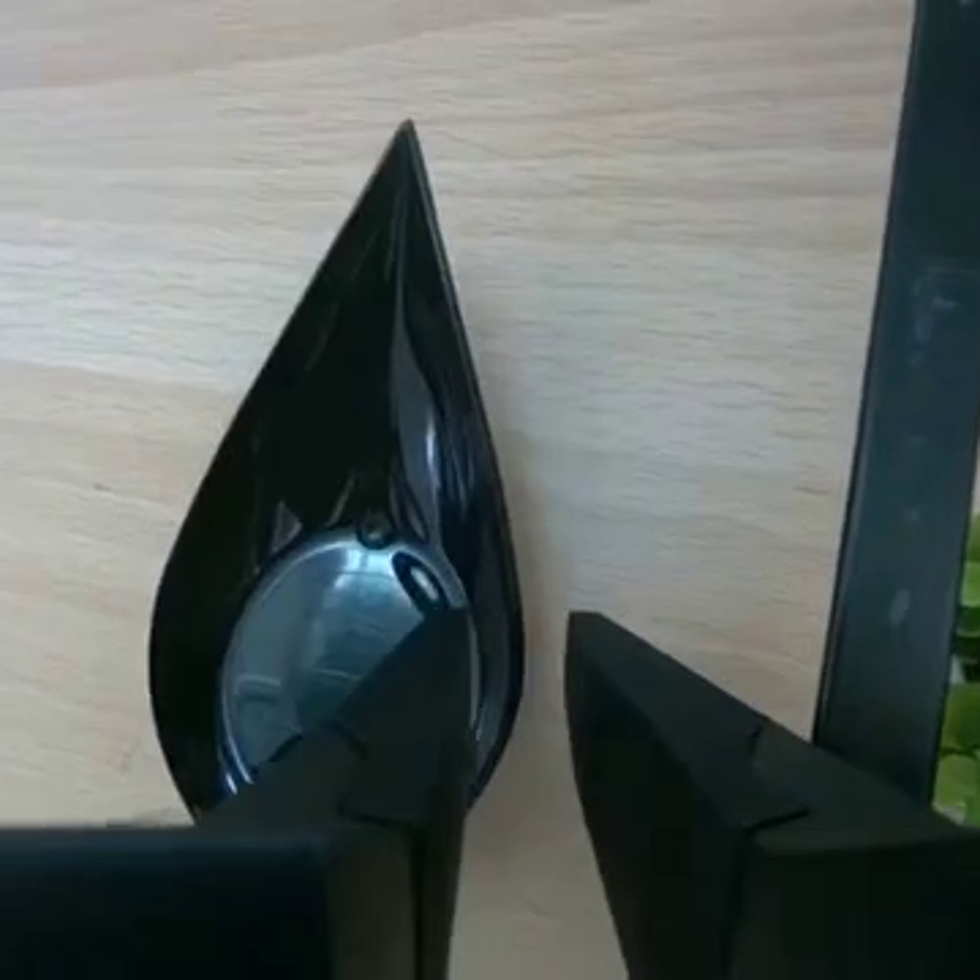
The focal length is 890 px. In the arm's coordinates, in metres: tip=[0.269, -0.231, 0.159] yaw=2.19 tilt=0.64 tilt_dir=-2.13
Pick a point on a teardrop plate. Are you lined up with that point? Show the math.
Teardrop plate: at (352, 518)
Spot straight below the gripper: (519, 640)
Offset right in the image ≈ -0.020 m
Offset up in the image ≈ 0.015 m
Image right, in the arm's axes = (cos(yaw), sin(yaw)) = (cos(2.19), sin(2.19)) = (-0.580, 0.814)
Image up, in the arm's axes = (-sin(yaw), cos(yaw)) = (-0.814, -0.580)
Move = offset right × image right + offset up × image up = -0.020 × (-0.580, 0.814) + 0.015 × (-0.814, -0.580) = (-0.001, -0.025) m
Target = tip + move = (0.269, -0.231) + (-0.001, -0.025) = (0.268, -0.256) m
Distance to move = √((-0.001)² + (-0.025)²) = 0.025 m
Lined up (within 0.02 m)? 0.025 ≥ 0.02, so no
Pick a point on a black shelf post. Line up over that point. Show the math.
Black shelf post: at (924, 382)
Spot straight below the gripper: (519, 640)
Offset right in the image ≈ 0.045 m
Offset up in the image ≈ 0.025 m
Image right, in the arm's axes = (cos(yaw), sin(yaw)) = (cos(2.19), sin(2.19)) = (-0.580, 0.814)
Image up, in the arm's axes = (-sin(yaw), cos(yaw)) = (-0.814, -0.580)
Move = offset right × image right + offset up × image up = 0.045 × (-0.580, 0.814) + 0.025 × (-0.814, -0.580) = (-0.046, 0.022) m
Target = tip + move = (0.269, -0.231) + (-0.046, 0.022) = (0.223, -0.209) m
Distance to move = √((-0.046)² + 0.022²) = 0.051 m
Lined up before the move (within 0.02 m)? 0.051 ≥ 0.02, so no
